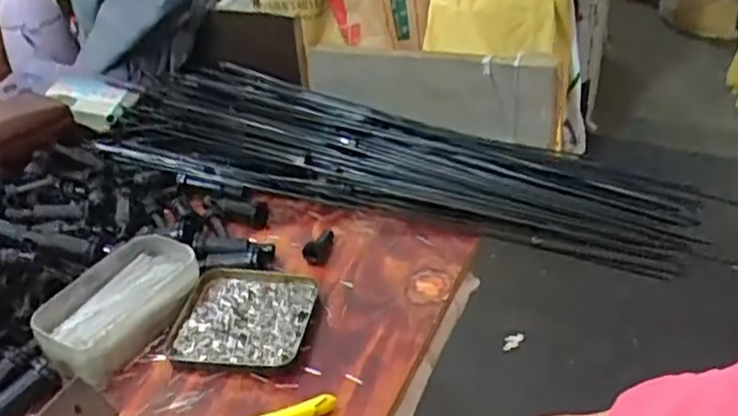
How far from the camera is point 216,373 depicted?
0.46 m

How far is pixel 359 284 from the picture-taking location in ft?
1.74

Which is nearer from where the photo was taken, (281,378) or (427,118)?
(281,378)

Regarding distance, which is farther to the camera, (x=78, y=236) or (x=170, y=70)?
(x=170, y=70)

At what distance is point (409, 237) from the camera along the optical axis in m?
0.57

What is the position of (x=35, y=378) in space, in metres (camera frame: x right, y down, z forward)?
(-0.215, 0.110, 0.441)

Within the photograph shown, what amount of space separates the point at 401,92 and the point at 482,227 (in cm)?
14.7

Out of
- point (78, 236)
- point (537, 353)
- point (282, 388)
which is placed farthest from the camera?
point (537, 353)

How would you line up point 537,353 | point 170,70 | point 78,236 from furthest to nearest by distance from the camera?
1. point 537,353
2. point 170,70
3. point 78,236

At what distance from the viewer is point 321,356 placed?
0.47 meters

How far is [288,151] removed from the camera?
2.036 feet

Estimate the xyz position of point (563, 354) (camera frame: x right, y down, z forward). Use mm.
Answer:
(425, 321, 1495)

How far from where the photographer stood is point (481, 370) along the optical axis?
1509 millimetres

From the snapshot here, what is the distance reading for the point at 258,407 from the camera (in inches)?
17.54

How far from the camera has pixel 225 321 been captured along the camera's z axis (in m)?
0.49

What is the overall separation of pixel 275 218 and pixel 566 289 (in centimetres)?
93.0

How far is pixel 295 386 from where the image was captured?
1.486 feet

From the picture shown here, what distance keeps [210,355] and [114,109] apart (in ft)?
1.01

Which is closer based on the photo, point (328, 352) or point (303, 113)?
point (328, 352)

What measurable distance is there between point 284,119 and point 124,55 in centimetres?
19.5

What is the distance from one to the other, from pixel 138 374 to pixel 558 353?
1190mm

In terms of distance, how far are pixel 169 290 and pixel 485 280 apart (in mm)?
909

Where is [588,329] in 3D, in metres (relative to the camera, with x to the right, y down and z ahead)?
(0.475, 0.263, 1.478)
